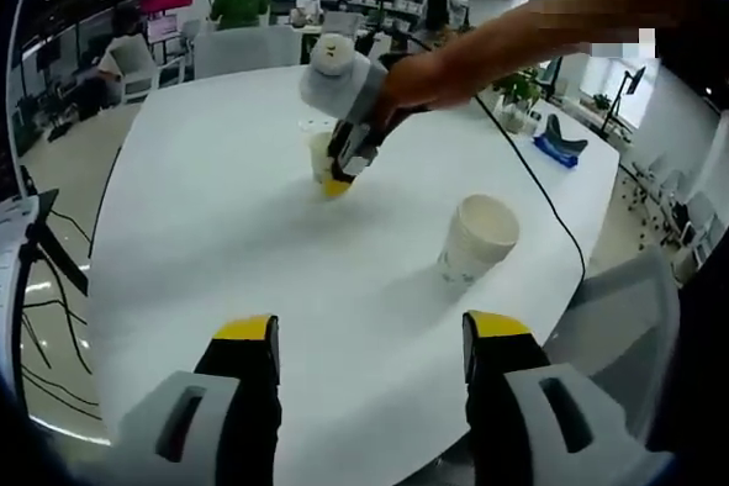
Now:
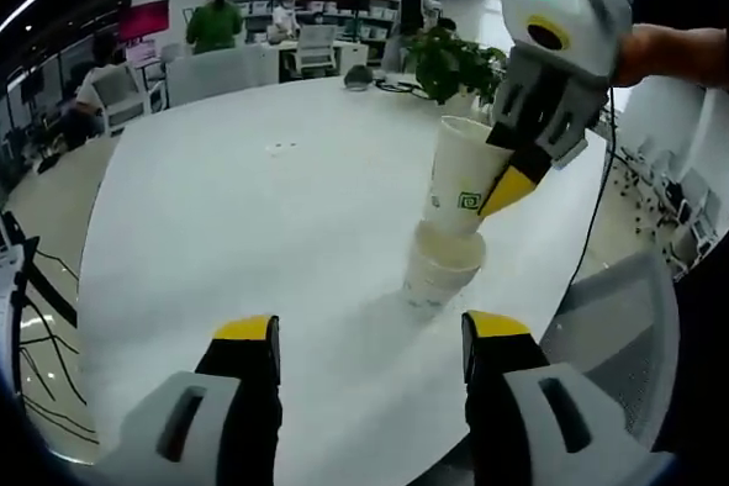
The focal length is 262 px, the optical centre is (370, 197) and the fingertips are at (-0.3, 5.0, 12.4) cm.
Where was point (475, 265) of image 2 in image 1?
[511, 241]
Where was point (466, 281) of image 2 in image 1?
[502, 257]
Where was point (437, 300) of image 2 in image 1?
[472, 274]
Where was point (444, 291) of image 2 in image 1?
[482, 264]
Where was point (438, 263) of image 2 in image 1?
[479, 233]
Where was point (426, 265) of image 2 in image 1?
[466, 235]
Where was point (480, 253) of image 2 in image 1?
[516, 231]
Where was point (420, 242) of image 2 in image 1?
[462, 211]
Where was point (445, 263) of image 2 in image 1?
[484, 234]
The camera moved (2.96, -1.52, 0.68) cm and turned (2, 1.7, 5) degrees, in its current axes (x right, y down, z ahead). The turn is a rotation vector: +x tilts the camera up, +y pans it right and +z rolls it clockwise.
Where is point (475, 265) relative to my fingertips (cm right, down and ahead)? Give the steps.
Match in image 1: (511, 241)
Lens distortion: too large to triangulate
Estimated depth ≈ 22.8 cm
Right of the camera ≈ 10.0 cm
Down from the camera ≈ 6.5 cm
From the fingertips = (right, down, depth) - fingertips = (10.0, 6.5, 22.8) - (-0.3, 5.0, 12.4) = (10.3, 1.5, 10.4) cm
Between the fingers? no
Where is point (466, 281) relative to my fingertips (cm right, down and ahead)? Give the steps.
Match in image 1: (502, 257)
Lens distortion: too large to triangulate
Estimated depth ≈ 24.0 cm
Right of the camera ≈ 9.7 cm
Down from the camera ≈ 8.4 cm
From the fingertips = (right, down, depth) - fingertips = (9.7, 8.4, 24.0) - (-0.3, 5.0, 12.4) = (10.0, 3.4, 11.6) cm
Between the fingers? no
